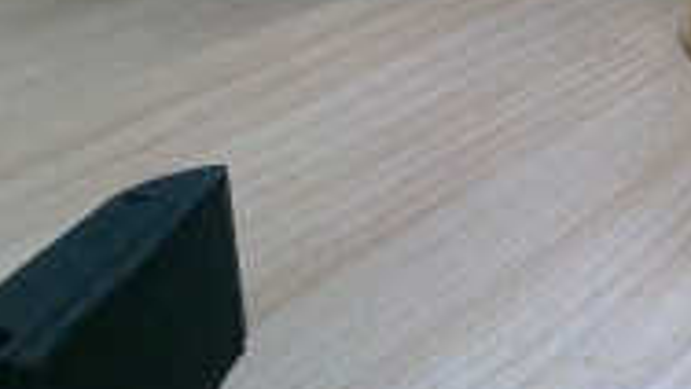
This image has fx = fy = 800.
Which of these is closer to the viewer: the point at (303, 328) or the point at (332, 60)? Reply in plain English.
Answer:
The point at (303, 328).
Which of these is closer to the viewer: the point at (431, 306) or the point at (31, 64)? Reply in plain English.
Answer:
The point at (431, 306).
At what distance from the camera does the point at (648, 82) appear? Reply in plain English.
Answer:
It's about 21.9 centimeters away.
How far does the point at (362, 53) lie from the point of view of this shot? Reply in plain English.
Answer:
Maybe 23.7 centimeters.
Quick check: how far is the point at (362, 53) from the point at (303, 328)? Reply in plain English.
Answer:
About 9.6 centimeters.
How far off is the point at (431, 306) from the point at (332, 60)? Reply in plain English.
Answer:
That's roughly 9.1 centimeters.
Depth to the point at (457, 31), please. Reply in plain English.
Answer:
The camera is 24.2 centimeters from the point at (457, 31).
